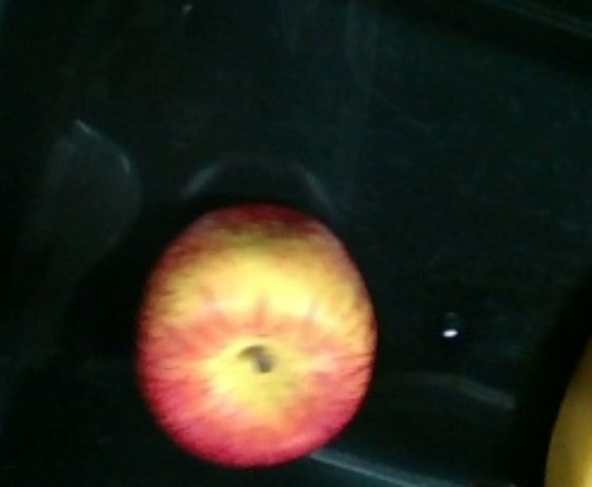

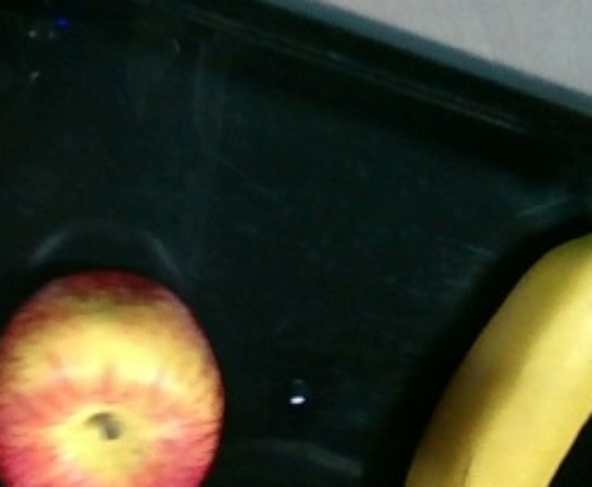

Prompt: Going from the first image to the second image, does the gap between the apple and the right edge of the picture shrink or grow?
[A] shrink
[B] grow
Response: [B]

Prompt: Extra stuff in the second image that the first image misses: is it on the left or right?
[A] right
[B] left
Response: [A]

